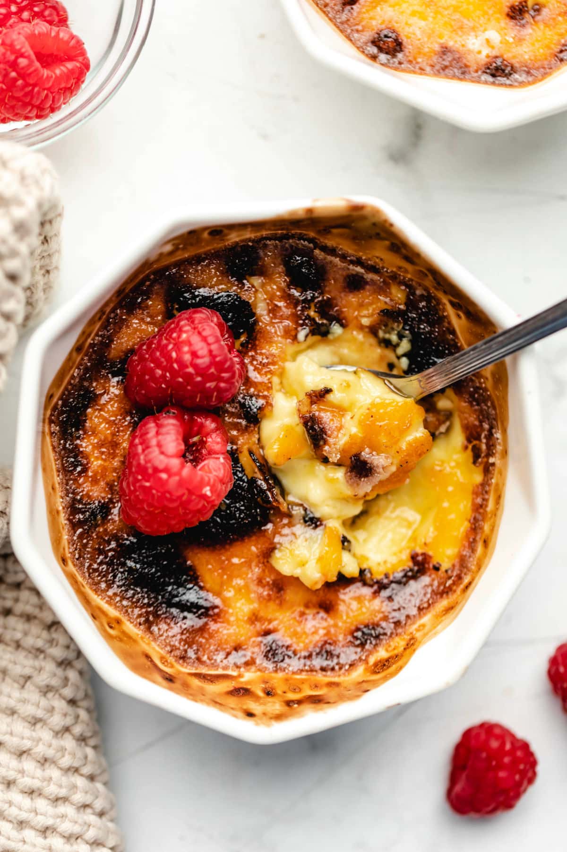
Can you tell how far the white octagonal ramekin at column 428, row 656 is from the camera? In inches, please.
Close to 11.3 in.
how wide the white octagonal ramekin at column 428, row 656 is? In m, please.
About 0.104 m, judging by the image.
